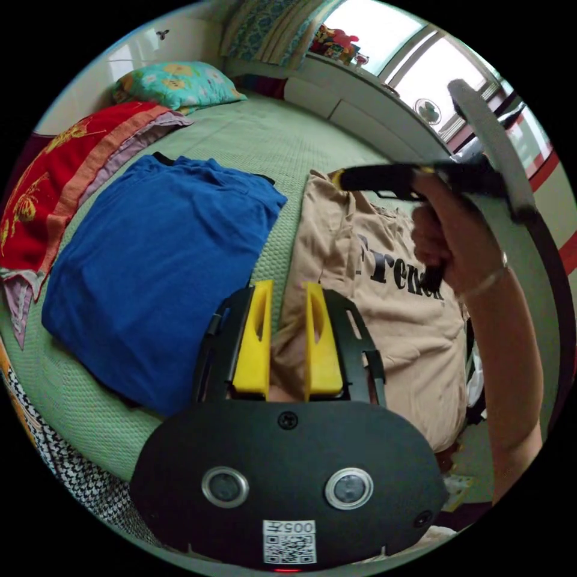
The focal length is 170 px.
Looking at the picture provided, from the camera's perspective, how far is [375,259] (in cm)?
27.1

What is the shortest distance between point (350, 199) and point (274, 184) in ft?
0.49

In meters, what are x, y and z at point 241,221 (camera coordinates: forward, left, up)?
(0.180, 0.058, 0.081)

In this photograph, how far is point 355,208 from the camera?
1.007 feet

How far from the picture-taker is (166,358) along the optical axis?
11.3cm

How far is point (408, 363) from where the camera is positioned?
0.23 m

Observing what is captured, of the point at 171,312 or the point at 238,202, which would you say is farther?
the point at 238,202

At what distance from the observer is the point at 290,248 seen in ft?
0.70

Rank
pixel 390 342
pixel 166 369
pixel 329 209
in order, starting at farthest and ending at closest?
pixel 329 209, pixel 390 342, pixel 166 369

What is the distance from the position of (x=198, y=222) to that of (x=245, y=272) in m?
0.08

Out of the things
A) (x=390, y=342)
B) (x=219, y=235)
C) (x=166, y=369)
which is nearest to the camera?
(x=166, y=369)

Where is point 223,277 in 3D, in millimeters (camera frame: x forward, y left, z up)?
(155, 67, 14)

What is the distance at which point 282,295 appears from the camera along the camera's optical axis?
0.19 m

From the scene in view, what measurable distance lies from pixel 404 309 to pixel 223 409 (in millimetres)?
322

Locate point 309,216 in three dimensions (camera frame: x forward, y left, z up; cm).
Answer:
(24.7, -2.8, 11.6)

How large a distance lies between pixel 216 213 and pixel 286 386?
20.5 cm

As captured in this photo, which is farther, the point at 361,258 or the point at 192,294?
the point at 361,258

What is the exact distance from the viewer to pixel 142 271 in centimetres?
12.1

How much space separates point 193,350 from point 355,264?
0.23 meters

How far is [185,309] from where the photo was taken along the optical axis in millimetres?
130

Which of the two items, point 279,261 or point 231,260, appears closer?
point 231,260

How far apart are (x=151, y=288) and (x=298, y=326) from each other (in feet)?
0.49

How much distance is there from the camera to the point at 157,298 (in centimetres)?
12.2
